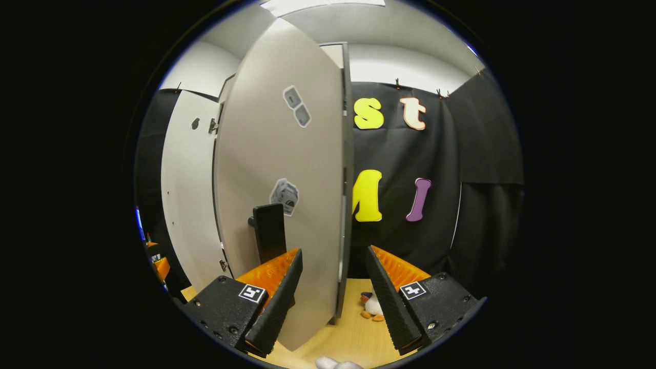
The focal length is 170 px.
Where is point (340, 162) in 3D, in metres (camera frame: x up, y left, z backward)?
(0.056, -0.023, -0.313)

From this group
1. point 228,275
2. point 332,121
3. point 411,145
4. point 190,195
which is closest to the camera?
point 332,121

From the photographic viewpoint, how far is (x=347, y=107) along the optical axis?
310 millimetres

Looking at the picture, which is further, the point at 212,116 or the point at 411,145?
the point at 411,145

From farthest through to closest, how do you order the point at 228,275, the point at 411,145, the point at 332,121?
the point at 411,145 → the point at 228,275 → the point at 332,121

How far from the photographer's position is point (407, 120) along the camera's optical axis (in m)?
0.808

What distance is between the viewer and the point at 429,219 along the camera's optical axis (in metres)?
0.847

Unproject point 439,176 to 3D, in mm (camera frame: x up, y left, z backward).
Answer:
(85, -686, -829)

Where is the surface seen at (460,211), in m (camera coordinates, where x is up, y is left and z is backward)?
(-0.182, -0.907, -0.831)

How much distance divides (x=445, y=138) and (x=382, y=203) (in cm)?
67.7

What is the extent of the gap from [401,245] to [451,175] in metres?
0.610

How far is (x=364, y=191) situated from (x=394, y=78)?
3.156 feet

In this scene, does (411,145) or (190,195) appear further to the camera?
(411,145)

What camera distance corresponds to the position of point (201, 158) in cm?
42.8

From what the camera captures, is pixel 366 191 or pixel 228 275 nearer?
pixel 228 275

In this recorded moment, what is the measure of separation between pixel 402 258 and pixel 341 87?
1.059 meters

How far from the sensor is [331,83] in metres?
0.275

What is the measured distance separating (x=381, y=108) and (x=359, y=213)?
0.701m

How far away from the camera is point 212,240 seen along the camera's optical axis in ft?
1.558

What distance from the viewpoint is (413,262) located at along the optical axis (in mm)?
876

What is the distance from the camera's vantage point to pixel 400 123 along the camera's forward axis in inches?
31.97

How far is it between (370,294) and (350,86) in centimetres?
79.7

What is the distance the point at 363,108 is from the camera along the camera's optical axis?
2.693ft
